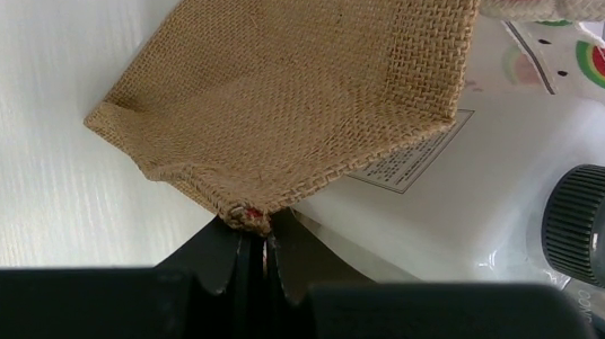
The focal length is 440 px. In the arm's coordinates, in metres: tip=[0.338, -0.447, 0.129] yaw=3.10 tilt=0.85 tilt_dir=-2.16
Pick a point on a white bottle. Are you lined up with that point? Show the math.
White bottle: at (483, 206)
Spot straight below the gripper: (162, 143)
Error right in the image ≈ 0.050 m
Error up in the image ≈ 0.000 m
Image right, in the arm's axes = (cos(yaw), sin(yaw)) = (cos(3.10), sin(3.10)) = (-0.999, 0.042)
Image up, in the arm's axes = (-sin(yaw), cos(yaw)) = (-0.042, -0.999)
Move = error right × image right + error up × image up = 0.050 × (-0.999, 0.042) + 0.000 × (-0.042, -0.999) = (-0.050, 0.002) m
New position = tip + move = (0.338, -0.447) + (-0.050, 0.002) = (0.288, -0.445) m
Distance to move = √((-0.050)² + 0.002²) = 0.050 m
Lined up (within 0.02 m)? 0.050 ≥ 0.02, so no
